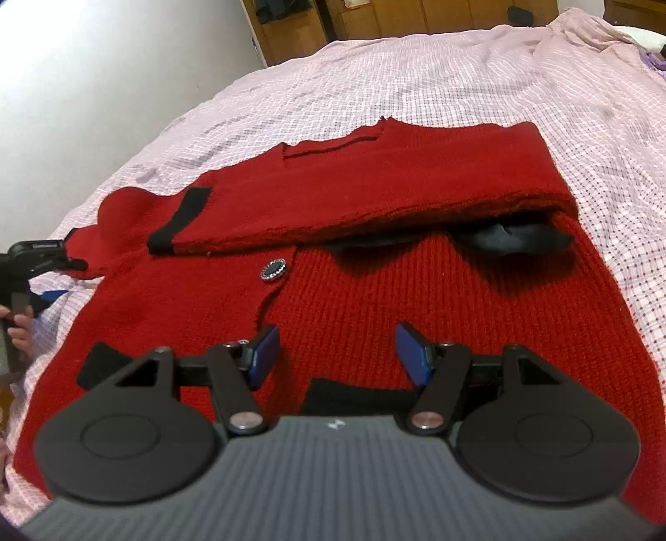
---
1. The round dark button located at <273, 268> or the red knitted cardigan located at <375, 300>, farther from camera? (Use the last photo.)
the round dark button
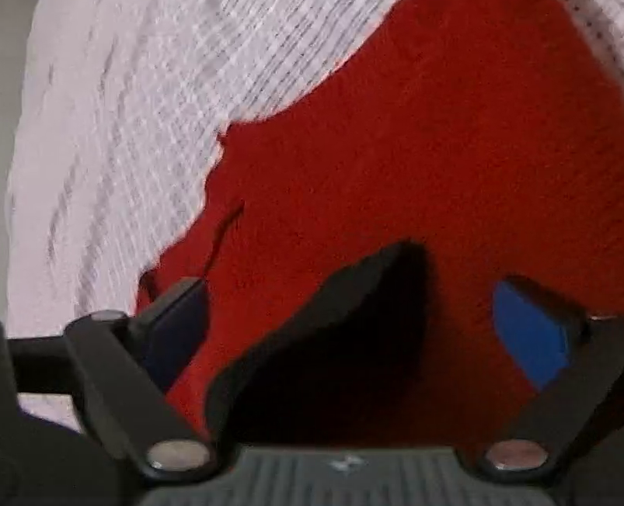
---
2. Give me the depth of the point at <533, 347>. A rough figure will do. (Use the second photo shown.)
about 106 millimeters
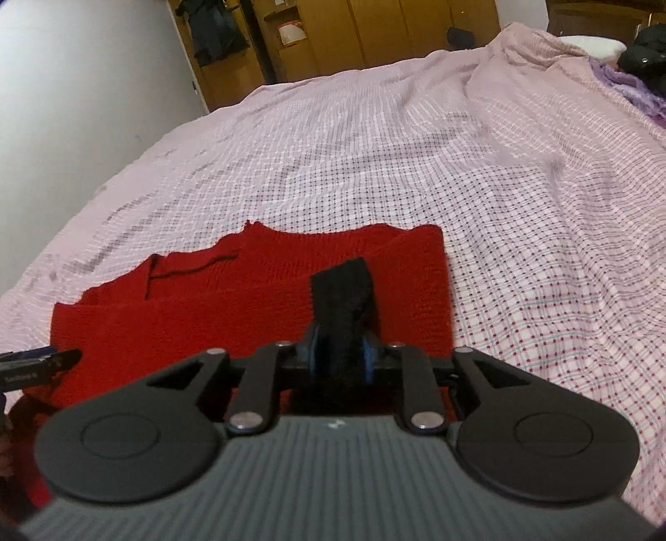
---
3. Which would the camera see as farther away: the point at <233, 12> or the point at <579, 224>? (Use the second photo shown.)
the point at <233, 12>
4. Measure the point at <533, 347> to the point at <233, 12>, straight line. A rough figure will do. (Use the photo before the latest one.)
about 283 millimeters
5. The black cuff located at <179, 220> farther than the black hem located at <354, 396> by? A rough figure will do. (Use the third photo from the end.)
about 188 millimeters
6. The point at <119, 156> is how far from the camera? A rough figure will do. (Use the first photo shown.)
about 1631 millimeters
